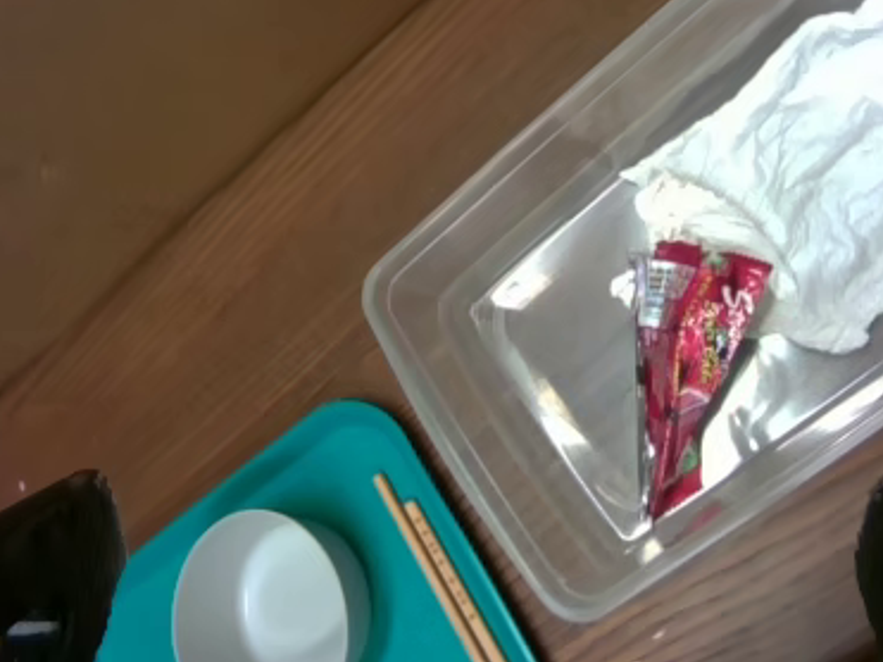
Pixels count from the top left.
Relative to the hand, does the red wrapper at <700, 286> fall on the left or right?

right

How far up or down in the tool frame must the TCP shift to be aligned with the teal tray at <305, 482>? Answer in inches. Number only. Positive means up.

-10.8

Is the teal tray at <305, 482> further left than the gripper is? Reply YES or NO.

YES

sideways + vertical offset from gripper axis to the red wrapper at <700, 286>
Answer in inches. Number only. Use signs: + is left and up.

(-3.9, -4.1)

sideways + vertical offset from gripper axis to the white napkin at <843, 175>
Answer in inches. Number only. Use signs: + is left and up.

(-6.7, -2.3)

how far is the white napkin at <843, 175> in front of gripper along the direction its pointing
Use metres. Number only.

0.279

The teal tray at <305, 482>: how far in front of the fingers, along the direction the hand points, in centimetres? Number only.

30.6

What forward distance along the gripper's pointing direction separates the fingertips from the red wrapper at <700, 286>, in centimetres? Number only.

25.0

